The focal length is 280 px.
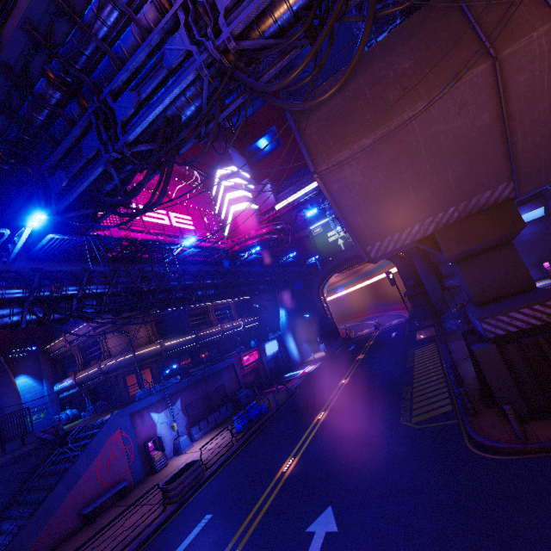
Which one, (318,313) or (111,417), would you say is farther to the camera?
(318,313)

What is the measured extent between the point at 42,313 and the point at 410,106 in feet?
57.6

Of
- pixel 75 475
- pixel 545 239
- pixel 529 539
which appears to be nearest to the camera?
pixel 529 539

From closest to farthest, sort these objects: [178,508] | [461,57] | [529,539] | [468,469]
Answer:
[529,539] < [461,57] < [468,469] < [178,508]

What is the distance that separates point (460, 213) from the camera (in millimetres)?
10750

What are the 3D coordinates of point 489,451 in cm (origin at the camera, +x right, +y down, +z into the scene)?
(711, 585, 916)

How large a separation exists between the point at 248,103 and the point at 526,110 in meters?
8.52

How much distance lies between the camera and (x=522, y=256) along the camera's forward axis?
108ft

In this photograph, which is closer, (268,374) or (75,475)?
(75,475)

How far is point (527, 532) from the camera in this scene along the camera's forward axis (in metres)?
6.28

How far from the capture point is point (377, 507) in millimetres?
8625

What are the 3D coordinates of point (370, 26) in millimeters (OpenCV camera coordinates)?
(2340, -6131, 6777)

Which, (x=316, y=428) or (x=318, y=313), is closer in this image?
(x=316, y=428)

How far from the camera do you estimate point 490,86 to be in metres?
8.09

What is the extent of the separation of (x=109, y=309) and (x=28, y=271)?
4760 millimetres

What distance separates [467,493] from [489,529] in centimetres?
127

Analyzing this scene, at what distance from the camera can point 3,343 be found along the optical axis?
29656 mm

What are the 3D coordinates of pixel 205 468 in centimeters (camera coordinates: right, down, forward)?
(-396, 1092, 1556)

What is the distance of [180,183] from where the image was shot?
42.0 metres

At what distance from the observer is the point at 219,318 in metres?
40.4

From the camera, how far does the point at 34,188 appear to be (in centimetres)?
1271

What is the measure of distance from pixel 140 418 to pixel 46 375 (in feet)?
65.7

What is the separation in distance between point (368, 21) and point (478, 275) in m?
9.52
